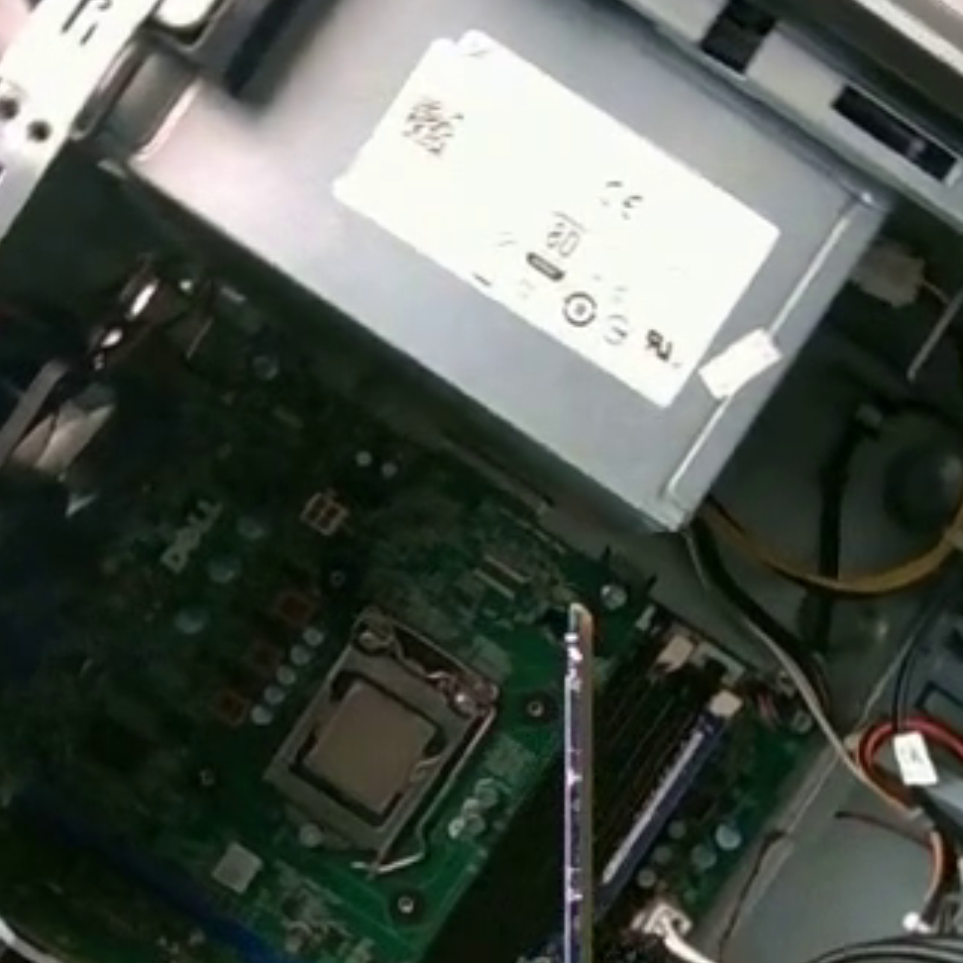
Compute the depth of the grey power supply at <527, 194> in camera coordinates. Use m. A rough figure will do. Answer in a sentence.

Looking through the camera, the grey power supply at <527, 194> is about 0.23 m away.

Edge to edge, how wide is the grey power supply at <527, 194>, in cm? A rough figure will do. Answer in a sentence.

A gripper closing on the grey power supply at <527, 194> needs an opening of about 8 cm.

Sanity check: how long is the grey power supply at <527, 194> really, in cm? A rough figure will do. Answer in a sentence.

Along its longest axis, the grey power supply at <527, 194> measures 12 cm.

